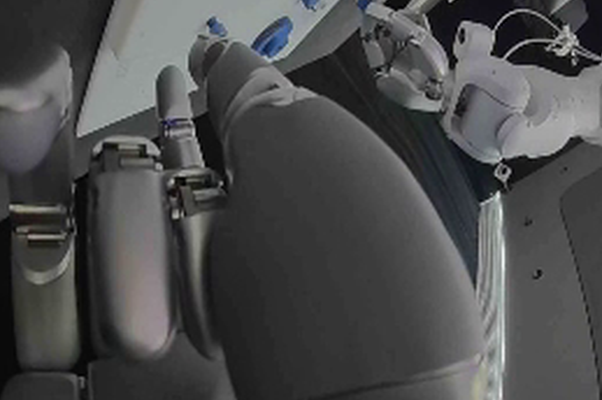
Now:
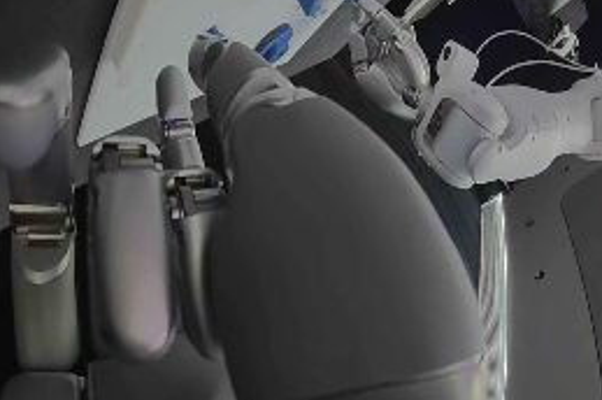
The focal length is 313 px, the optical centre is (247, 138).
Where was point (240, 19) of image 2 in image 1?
[240, 11]
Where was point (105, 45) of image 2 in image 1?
[105, 33]
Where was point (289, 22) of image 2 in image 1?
[289, 15]
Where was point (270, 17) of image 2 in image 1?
[270, 9]
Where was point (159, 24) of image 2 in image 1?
[158, 13]
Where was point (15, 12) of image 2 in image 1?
out of view
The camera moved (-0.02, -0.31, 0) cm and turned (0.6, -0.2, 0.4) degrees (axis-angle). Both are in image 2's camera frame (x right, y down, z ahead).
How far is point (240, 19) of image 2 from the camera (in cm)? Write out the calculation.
Match in image 1: (240, 11)
Lens distortion: too large to triangulate
Depth ≈ 26.8 cm
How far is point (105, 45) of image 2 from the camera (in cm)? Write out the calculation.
Match in image 1: (105, 33)
Lens distortion: too large to triangulate
Depth ≈ 18.4 cm
